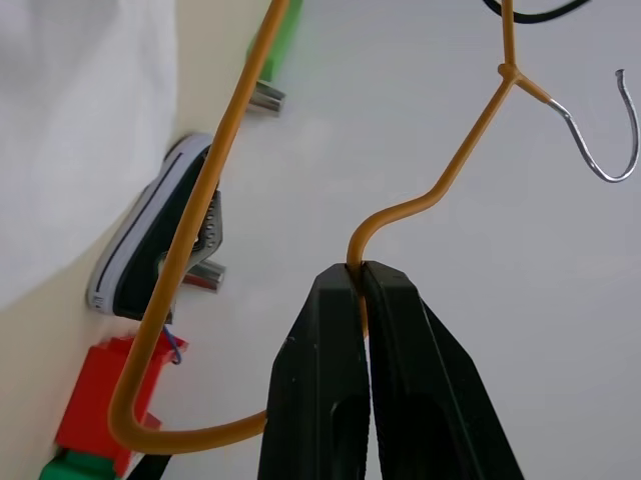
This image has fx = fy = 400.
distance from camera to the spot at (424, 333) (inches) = 3
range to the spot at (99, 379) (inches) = 16
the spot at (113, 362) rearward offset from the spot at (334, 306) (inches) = 13
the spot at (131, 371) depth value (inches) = 3
